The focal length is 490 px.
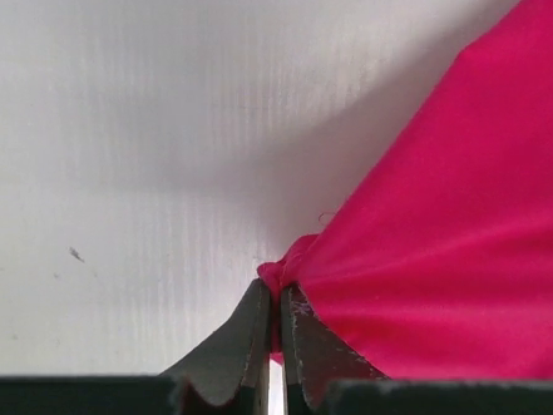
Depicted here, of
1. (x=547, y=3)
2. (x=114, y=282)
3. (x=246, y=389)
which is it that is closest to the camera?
(x=246, y=389)

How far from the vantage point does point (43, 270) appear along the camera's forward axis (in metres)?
0.204

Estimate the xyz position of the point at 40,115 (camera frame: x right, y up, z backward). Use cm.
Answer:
(-8.8, 3.4, -18.5)

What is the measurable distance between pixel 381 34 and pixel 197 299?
0.127 meters

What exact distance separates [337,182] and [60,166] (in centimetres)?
10.8

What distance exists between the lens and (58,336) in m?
0.214

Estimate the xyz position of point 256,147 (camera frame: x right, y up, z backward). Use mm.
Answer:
(-8, 23, -190)

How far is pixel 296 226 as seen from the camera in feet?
0.656

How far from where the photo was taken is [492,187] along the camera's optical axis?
18.2 centimetres

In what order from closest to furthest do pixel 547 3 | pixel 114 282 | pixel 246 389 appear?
pixel 246 389 → pixel 547 3 → pixel 114 282

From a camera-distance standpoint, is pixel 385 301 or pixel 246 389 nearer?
pixel 246 389

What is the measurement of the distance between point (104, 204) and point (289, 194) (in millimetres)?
73

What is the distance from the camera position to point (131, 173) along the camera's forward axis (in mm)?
192

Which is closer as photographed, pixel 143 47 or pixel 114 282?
pixel 143 47

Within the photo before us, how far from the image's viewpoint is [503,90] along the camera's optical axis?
17.7 centimetres

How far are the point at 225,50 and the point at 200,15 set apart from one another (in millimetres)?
14

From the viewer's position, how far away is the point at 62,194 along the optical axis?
194 millimetres

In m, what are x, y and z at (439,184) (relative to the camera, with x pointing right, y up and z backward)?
(0.060, 0.008, -0.181)

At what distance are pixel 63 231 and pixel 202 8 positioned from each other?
0.102 meters

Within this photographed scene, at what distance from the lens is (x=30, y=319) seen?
211mm

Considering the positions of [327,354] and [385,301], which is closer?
[327,354]

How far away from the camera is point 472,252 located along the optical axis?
185mm

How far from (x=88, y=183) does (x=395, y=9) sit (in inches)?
5.18
